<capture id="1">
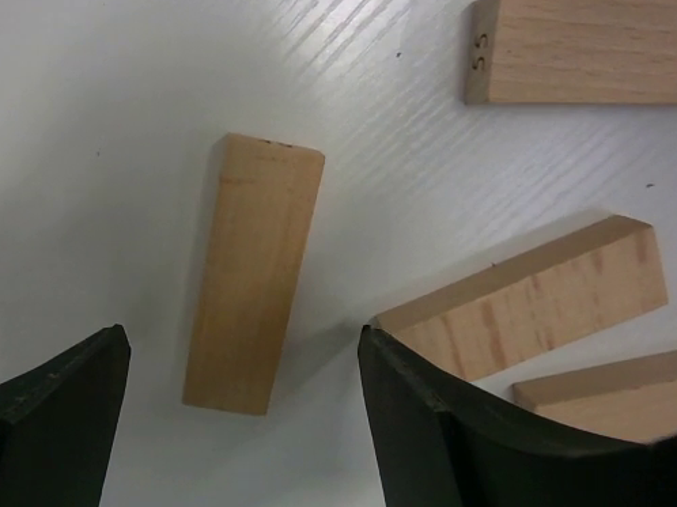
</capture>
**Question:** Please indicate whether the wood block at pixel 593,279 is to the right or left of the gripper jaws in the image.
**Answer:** right

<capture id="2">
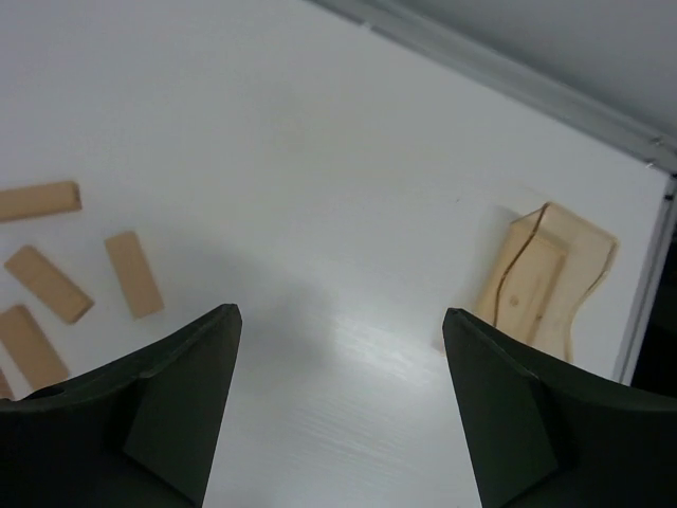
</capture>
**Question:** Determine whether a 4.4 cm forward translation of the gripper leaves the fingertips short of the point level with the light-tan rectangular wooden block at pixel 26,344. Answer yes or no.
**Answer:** yes

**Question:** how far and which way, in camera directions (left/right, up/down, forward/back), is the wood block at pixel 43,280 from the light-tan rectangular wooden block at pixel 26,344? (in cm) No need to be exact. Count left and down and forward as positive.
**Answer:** (-1, -6, 1)

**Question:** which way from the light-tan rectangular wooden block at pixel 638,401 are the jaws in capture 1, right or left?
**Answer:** left

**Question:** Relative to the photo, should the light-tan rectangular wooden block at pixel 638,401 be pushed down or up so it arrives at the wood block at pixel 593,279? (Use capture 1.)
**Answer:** up

